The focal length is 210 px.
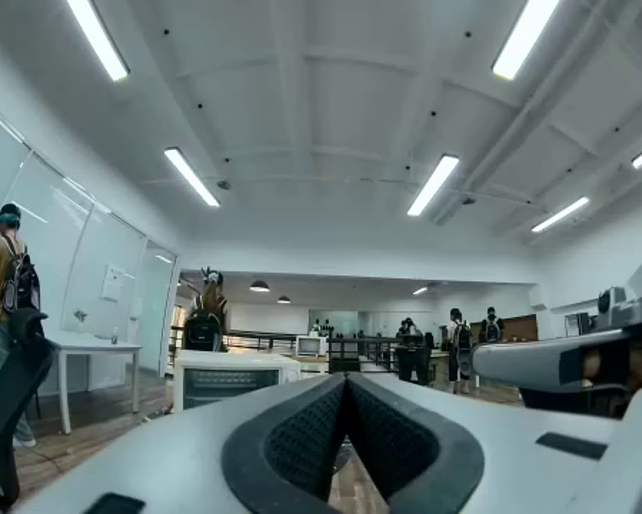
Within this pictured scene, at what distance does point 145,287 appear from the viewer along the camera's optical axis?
3072mm

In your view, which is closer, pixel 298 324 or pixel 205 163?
pixel 205 163

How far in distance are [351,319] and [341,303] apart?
42.8cm

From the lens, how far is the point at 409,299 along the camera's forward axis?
467.1cm

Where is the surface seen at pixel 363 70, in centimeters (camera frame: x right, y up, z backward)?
(42.9, 208.3, -197.0)

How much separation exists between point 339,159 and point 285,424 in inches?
143.64

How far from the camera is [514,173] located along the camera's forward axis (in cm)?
271.6

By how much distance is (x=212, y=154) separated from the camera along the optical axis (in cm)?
312.0

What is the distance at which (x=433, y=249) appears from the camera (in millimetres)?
4105

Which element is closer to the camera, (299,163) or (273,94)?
(273,94)

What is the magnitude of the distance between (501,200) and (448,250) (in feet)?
4.914

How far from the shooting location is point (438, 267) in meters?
3.970

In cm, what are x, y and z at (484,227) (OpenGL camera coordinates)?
(379.9, 74.5, -427.4)

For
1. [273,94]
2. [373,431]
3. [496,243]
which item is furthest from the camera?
[496,243]

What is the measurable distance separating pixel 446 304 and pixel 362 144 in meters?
3.970

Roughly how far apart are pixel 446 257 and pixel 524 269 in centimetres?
228.1

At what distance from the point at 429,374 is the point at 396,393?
3.438 m

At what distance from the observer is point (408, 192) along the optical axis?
3736 mm

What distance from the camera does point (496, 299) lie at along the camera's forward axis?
441.9 centimetres

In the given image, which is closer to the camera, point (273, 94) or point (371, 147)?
point (273, 94)

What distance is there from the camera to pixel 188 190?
3323mm

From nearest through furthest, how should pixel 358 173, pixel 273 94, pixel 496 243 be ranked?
pixel 273 94, pixel 358 173, pixel 496 243

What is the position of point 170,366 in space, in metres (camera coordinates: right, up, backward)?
(-2.756, -1.923, -3.253)
